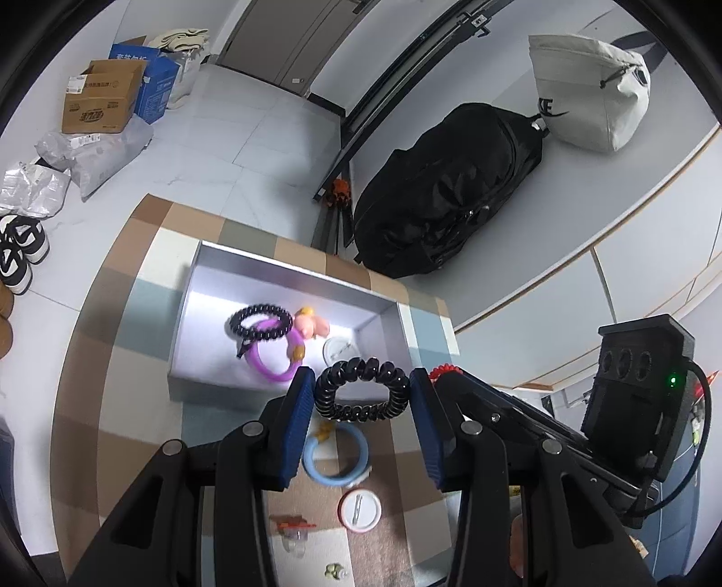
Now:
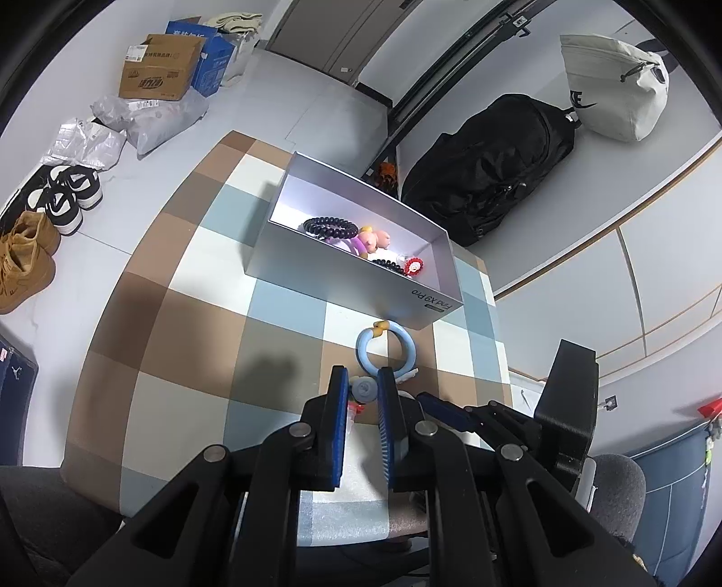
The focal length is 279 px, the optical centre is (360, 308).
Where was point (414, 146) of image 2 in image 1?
[368, 159]
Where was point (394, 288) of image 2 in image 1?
hidden
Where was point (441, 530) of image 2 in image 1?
on the gripper
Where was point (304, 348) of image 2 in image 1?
hidden
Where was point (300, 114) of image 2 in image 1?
[249, 133]
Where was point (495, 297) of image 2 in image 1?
[460, 329]
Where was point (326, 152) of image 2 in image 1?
[277, 170]
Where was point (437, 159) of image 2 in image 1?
[390, 182]
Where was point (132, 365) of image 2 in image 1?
[92, 510]
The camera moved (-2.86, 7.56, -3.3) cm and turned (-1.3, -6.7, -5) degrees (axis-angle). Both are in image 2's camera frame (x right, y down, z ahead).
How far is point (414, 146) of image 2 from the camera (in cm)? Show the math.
In image 1: (368, 159)
Lens distortion: too large to triangulate
Estimated depth ≈ 113.0 cm
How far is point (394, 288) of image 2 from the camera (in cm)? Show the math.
In image 1: hidden, so can't triangulate
Estimated depth ≈ 21.7 cm
